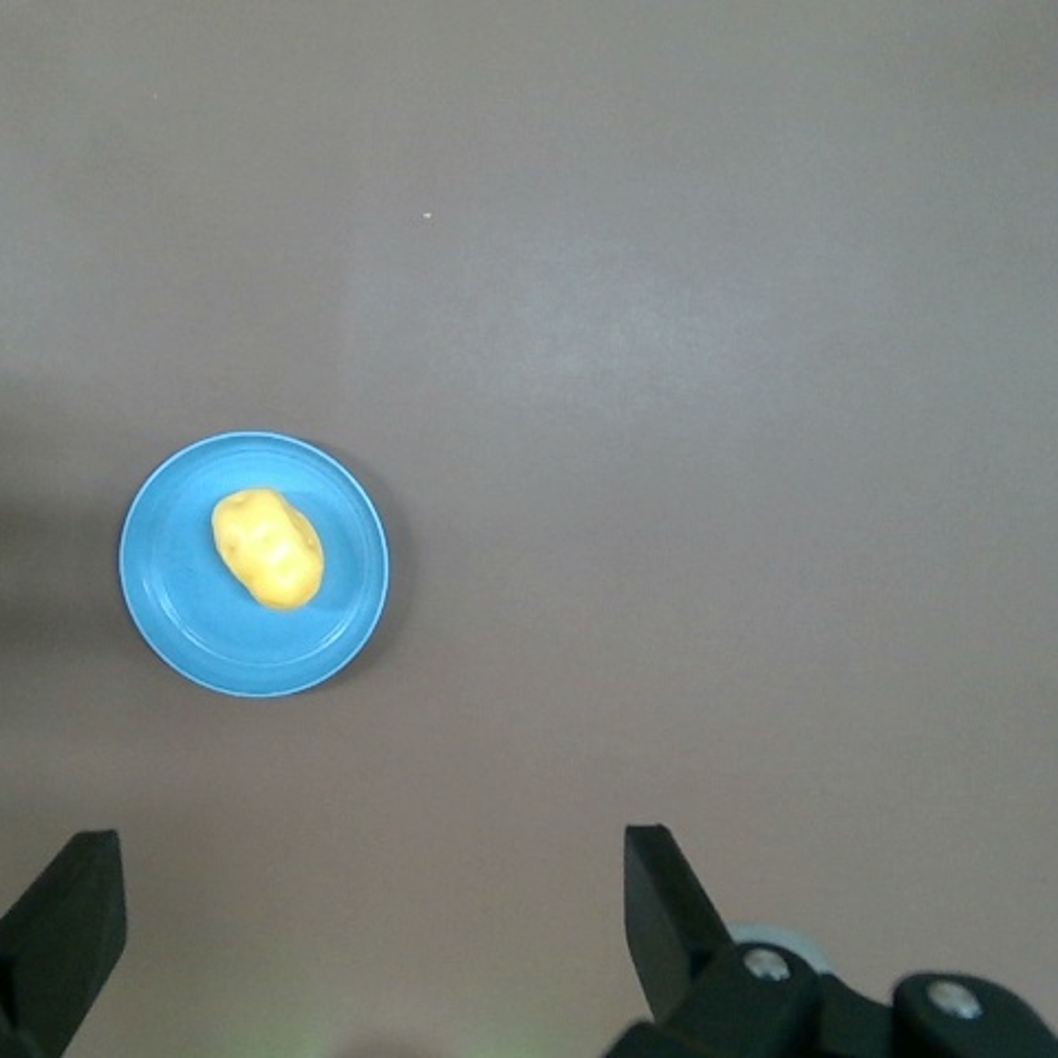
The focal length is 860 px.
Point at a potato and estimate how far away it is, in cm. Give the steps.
Position in the image: (270, 549)
Edges: (225, 497), (314, 595)
Span in the image = sqrt((314 - 225)**2 + (595 - 497)**2) = 132 px
True span ~ 9.5 cm
Depth = focal length * true span / span in the image = 860 * 9.5 / 132 = 61.9 cm
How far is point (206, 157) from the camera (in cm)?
60.3
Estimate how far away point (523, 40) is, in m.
0.590
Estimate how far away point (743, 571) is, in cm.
64.4
